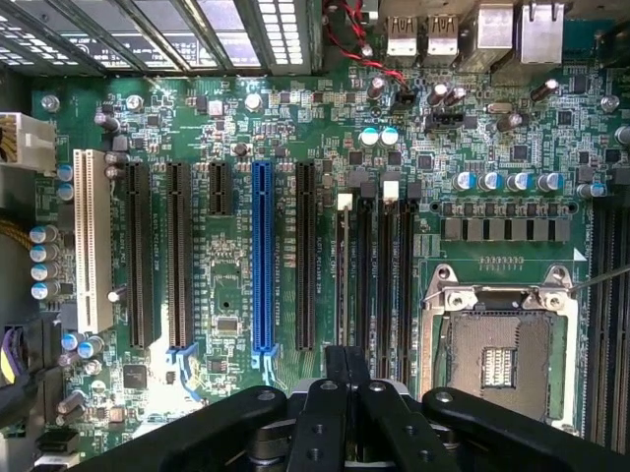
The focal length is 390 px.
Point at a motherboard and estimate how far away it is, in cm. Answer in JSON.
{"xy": [250, 223], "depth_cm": 19.1}
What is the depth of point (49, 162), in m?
0.186
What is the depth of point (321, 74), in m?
0.186
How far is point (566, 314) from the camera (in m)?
0.187
